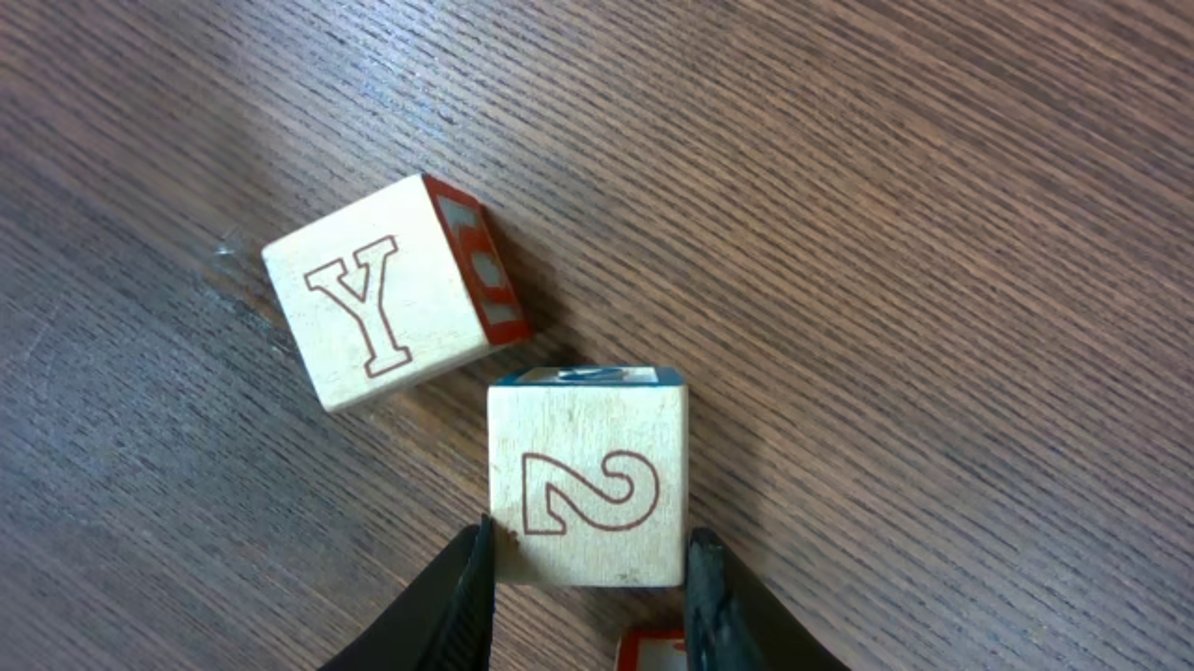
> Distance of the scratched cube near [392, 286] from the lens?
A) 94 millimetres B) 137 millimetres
A
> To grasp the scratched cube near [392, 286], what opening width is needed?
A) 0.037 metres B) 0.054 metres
A
